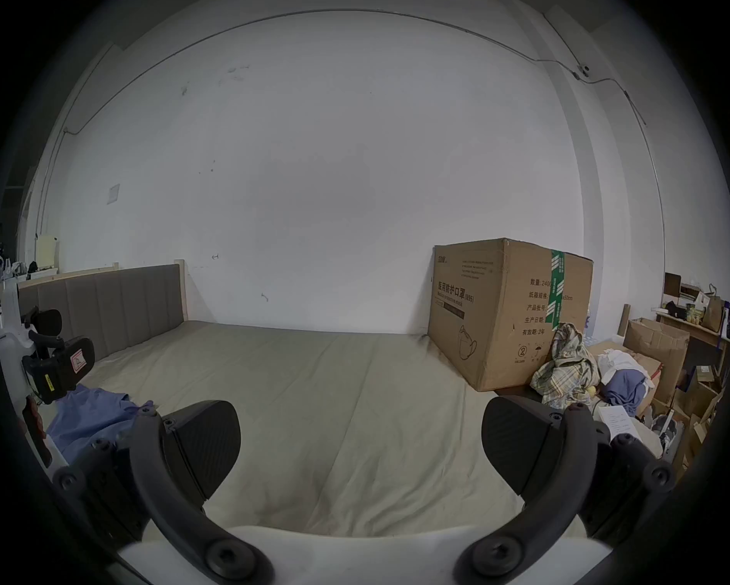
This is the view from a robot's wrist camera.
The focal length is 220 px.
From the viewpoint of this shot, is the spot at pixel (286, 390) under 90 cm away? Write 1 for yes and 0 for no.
1
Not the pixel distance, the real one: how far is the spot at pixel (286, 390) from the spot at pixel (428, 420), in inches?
16.3 in
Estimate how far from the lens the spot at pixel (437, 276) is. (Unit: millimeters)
1111 mm
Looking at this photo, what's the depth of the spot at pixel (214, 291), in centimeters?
111.5 cm
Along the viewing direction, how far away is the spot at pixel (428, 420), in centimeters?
49.0 cm
